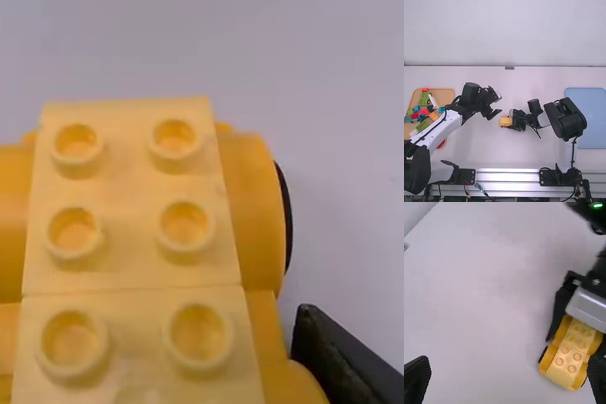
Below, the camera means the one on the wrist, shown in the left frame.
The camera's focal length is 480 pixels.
Query: In this wrist-cam shot, should you move up or down to point straight at the car located at (137, 228)?
Result: Up
